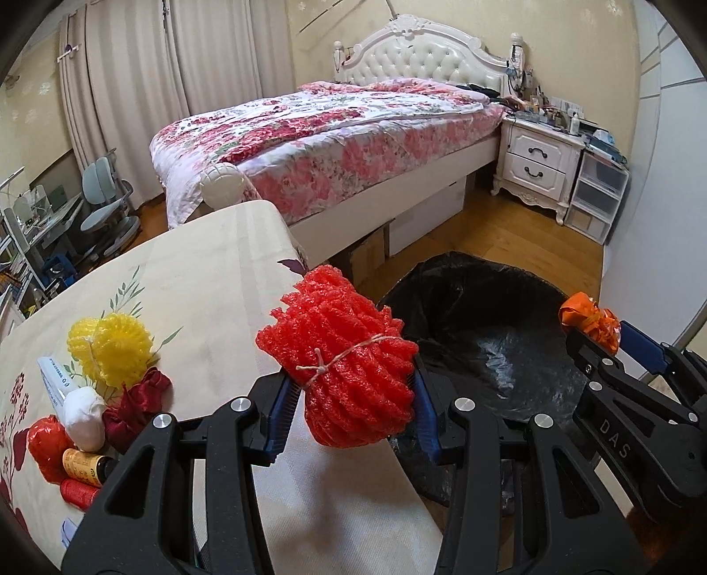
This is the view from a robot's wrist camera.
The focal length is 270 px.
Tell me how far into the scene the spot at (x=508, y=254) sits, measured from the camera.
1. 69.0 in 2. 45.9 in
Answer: 2
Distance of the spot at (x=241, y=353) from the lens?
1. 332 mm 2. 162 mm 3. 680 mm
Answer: 2
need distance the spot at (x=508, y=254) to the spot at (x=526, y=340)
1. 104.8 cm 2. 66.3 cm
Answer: 1
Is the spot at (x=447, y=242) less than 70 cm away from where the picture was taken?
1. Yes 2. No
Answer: 2
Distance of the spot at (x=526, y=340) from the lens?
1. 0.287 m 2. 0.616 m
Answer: 1
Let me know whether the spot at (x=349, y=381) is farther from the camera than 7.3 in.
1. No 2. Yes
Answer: 1
